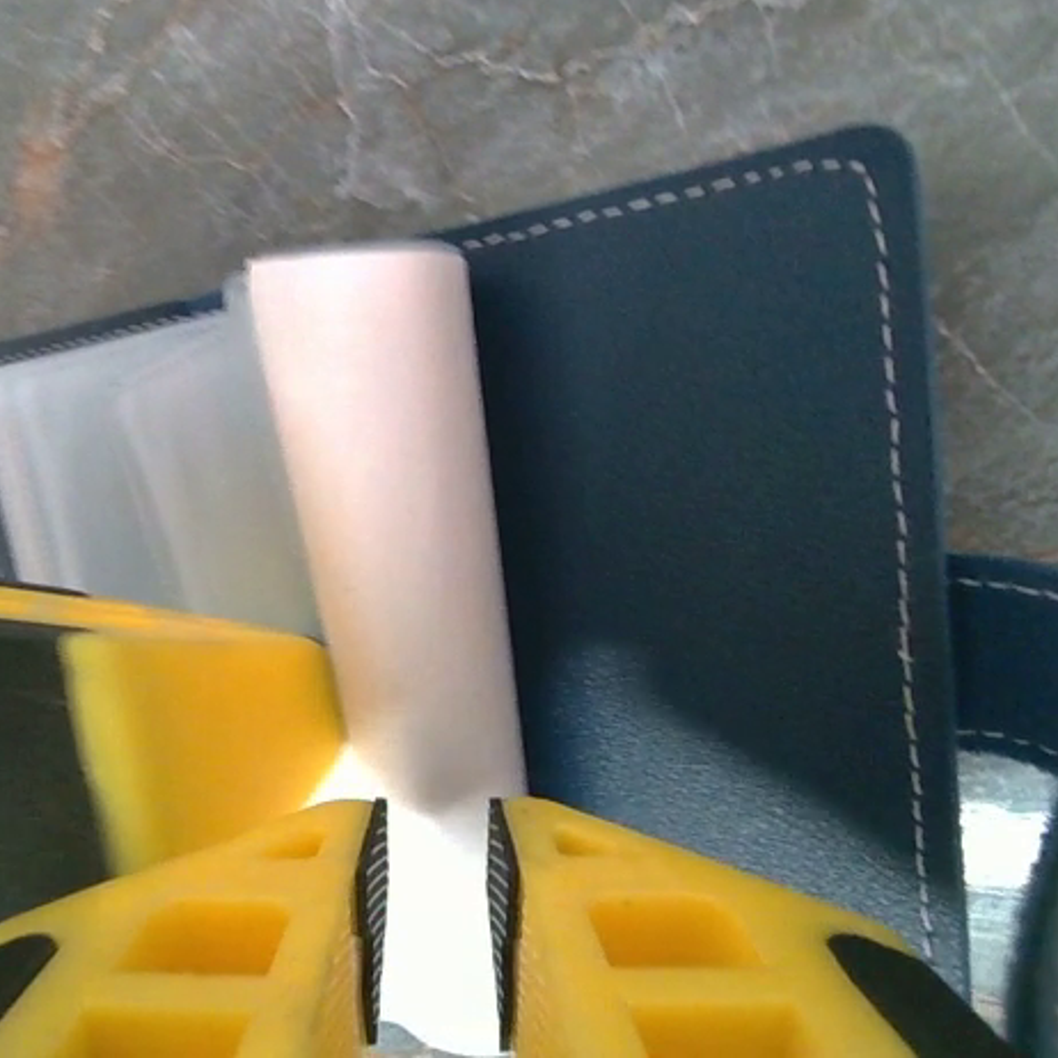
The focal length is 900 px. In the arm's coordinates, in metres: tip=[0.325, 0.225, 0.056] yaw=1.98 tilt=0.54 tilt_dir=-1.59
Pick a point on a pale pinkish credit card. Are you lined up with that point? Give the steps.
Pale pinkish credit card: at (381, 555)
Spot straight below the gripper: (525, 743)
Error right in the image ≈ -0.013 m
Error up in the image ≈ 0.026 m
Image right, in the arm's axes = (cos(yaw), sin(yaw)) = (cos(1.98), sin(1.98)) = (-0.398, 0.917)
Image up, in the arm's axes = (-sin(yaw), cos(yaw)) = (-0.917, -0.398)
Move = error right × image right + error up × image up = -0.013 × (-0.398, 0.917) + 0.026 × (-0.917, -0.398) = (-0.019, -0.022) m
Target = tip + move = (0.325, 0.225) + (-0.019, -0.022) = (0.306, 0.203) m
Length of the move = √((-0.019)² + (-0.022)²) = 0.029 m
Lined up (within 0.02 m)? 0.029 ≥ 0.02, so no
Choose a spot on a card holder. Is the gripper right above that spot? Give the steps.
Card holder: at (701, 463)
Spot straight below the gripper: (525, 743)
Error right in the image ≈ 0.018 m
Error up in the image ≈ 0.036 m
Image right, in the arm's axes = (cos(yaw), sin(yaw)) = (cos(1.98), sin(1.98)) = (-0.398, 0.917)
Image up, in the arm's axes = (-sin(yaw), cos(yaw)) = (-0.917, -0.398)
Move = error right × image right + error up × image up = 0.018 × (-0.398, 0.917) + 0.036 × (-0.917, -0.398) = (-0.040, 0.002) m
Target = tip + move = (0.325, 0.225) + (-0.040, 0.002) = (0.285, 0.227) m
Length of the move = √((-0.040)² + 0.002²) = 0.040 m
Lined up (within 0.02 m)? 0.040 ≥ 0.02, so no
